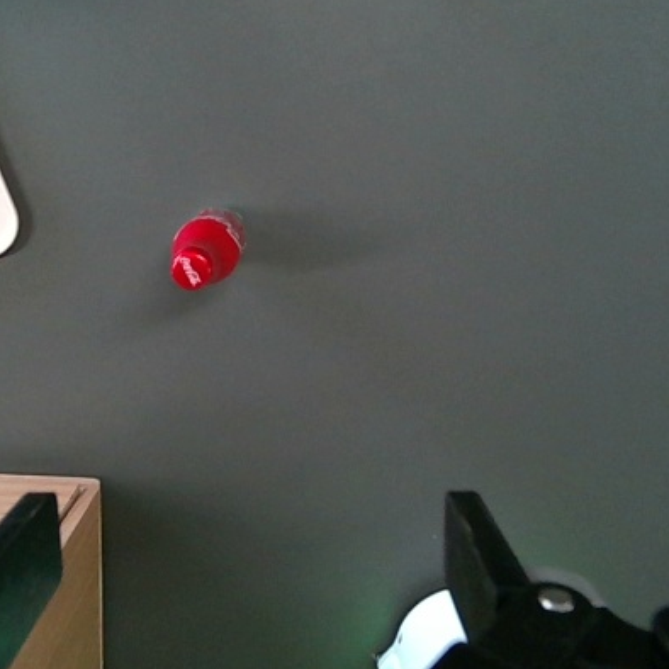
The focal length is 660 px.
the bottle distance along gripper axis ... 33.0 cm
L/R of the bottle w.r.t. gripper ... Left
the bottle vertical alignment error from the gripper's centerline, hand camera ... Up by 3.6 cm
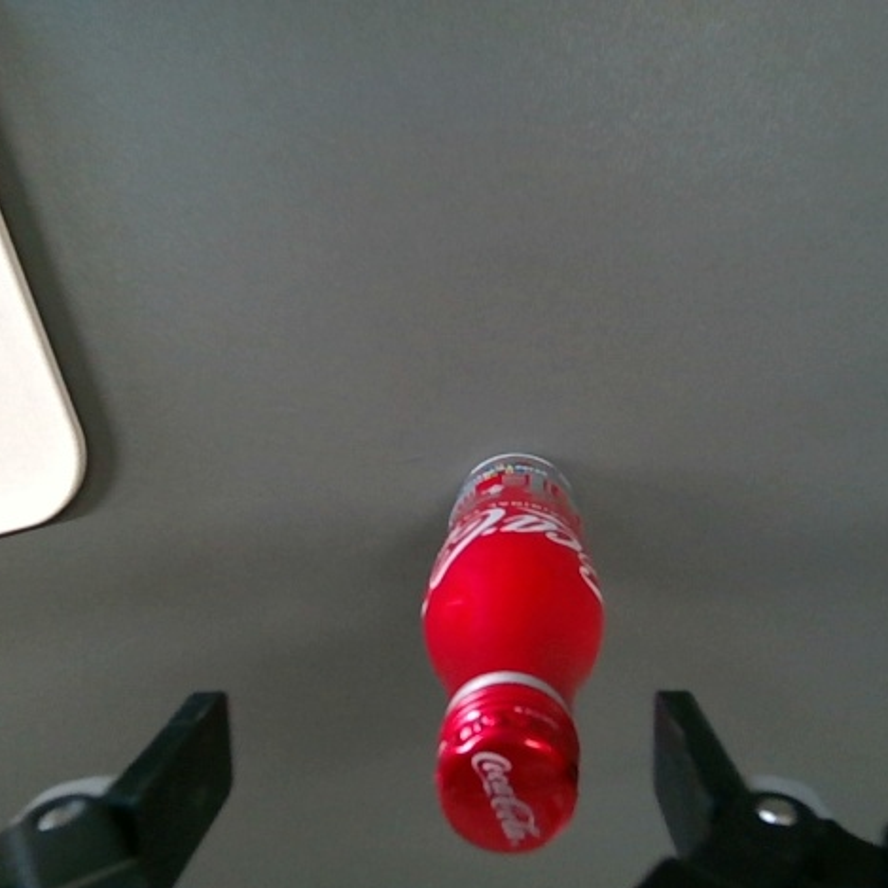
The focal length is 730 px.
the bottle distance along gripper axis ... 2.6 cm
L/R of the bottle w.r.t. gripper ... Right
the bottle vertical alignment error from the gripper's centerline, hand camera ... Up by 1.1 cm
